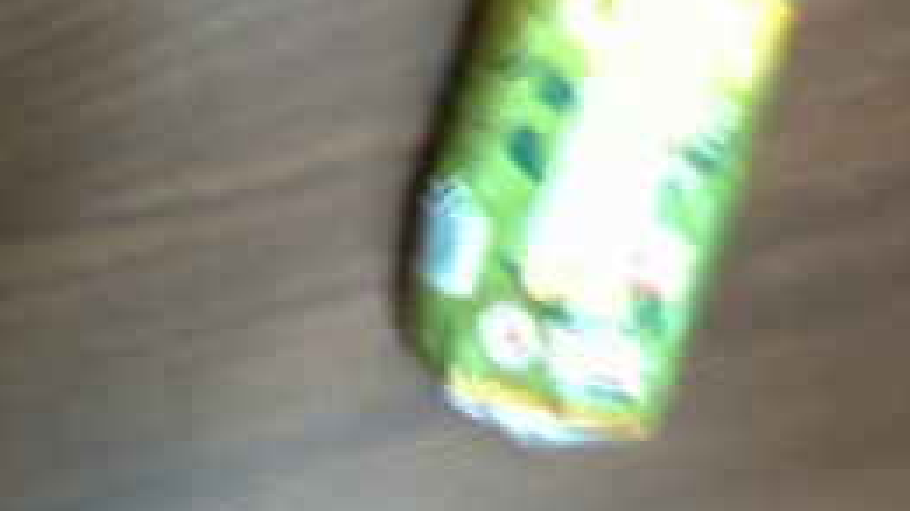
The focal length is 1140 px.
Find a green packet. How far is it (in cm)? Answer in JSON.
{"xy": [589, 166], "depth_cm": 25.7}
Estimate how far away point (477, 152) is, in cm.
25.9
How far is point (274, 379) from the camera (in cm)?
29.1
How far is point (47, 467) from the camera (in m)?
0.286
